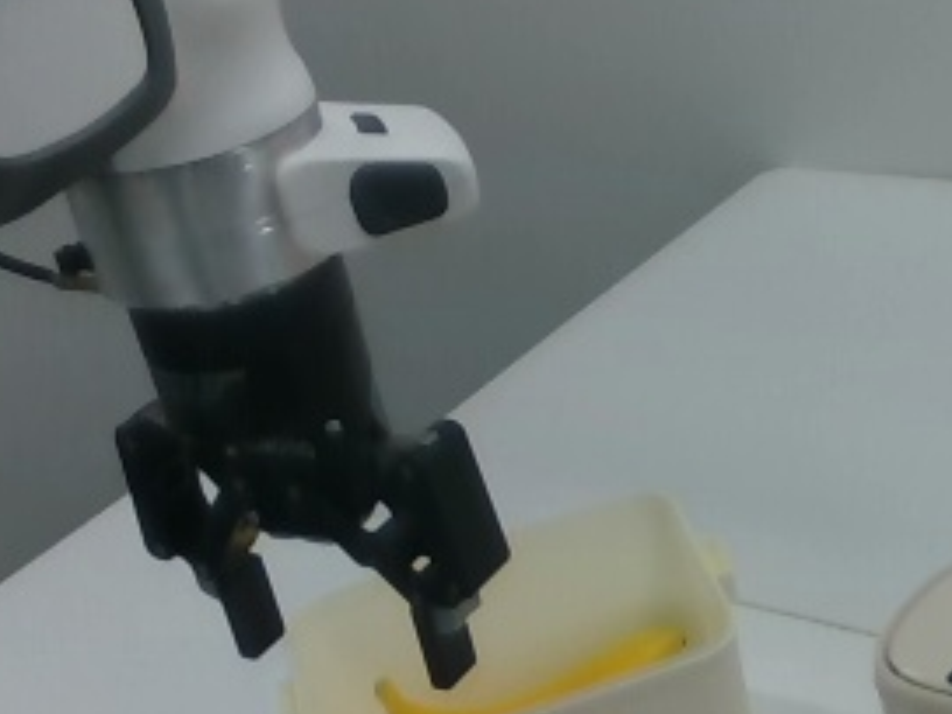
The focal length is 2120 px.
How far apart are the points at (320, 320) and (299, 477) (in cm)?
6.1
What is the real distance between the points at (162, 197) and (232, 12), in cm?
6.2
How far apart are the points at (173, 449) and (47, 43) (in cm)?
21.9
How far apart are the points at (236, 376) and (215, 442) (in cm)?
2.9
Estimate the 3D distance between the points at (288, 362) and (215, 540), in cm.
10.3
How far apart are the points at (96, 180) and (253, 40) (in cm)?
6.7
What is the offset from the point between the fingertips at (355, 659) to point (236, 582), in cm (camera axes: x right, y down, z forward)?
-4.6, -2.9, 0.0
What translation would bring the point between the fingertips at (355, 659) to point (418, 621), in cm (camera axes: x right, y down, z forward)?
3.0, -1.6, -4.6
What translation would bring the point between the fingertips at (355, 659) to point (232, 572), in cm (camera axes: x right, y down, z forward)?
-4.7, -3.3, -0.1
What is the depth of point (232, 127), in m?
0.666
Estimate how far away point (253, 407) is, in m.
0.714
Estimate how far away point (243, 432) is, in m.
0.719
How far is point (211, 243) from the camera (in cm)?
67.7
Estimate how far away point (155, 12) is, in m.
0.628
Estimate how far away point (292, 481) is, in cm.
74.4
